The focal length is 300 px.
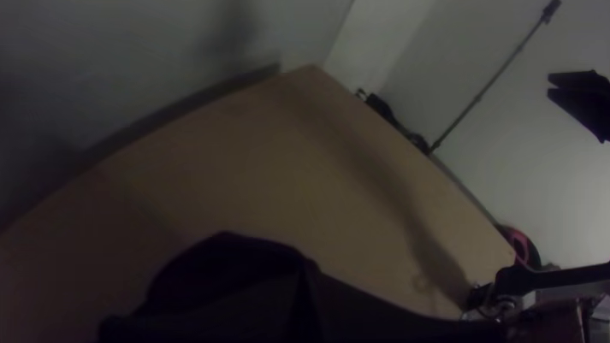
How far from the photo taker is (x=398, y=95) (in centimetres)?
164.6

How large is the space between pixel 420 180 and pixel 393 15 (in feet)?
3.146

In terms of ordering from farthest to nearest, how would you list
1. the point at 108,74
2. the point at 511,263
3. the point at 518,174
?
the point at 518,174 > the point at 511,263 > the point at 108,74

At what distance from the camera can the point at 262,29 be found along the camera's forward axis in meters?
0.693

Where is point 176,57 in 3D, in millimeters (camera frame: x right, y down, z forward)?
(-266, -245, 548)

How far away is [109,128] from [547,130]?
61.26 inches

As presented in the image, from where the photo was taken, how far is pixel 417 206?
0.592 m

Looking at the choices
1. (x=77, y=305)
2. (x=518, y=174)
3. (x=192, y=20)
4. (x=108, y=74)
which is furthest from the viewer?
(x=518, y=174)

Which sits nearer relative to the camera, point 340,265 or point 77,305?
point 77,305

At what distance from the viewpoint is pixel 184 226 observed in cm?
41.1

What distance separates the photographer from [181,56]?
0.556 metres

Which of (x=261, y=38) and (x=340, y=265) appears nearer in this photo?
(x=340, y=265)

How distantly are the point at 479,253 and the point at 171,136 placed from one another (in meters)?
0.697

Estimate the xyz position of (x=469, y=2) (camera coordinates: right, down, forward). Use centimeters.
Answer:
(79.5, -85.0, 110.7)

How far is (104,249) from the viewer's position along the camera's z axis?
0.345 m

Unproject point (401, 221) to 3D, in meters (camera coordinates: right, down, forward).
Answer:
(0.190, 0.096, 0.552)

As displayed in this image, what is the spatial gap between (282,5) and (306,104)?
28.3cm

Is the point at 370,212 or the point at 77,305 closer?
the point at 77,305

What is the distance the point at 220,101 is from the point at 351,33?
71.1cm

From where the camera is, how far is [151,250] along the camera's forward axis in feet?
1.219

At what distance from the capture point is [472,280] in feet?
1.721

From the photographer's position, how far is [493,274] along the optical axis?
554 mm

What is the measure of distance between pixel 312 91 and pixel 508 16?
1074mm
